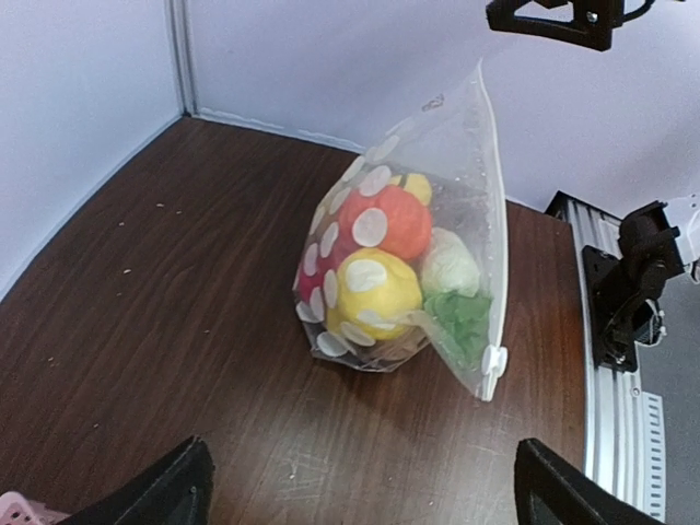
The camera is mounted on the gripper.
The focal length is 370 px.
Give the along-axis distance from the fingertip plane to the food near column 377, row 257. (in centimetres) Something like 17.7 cm.
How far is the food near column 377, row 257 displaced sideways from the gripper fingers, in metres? 0.010 m to the right or so.
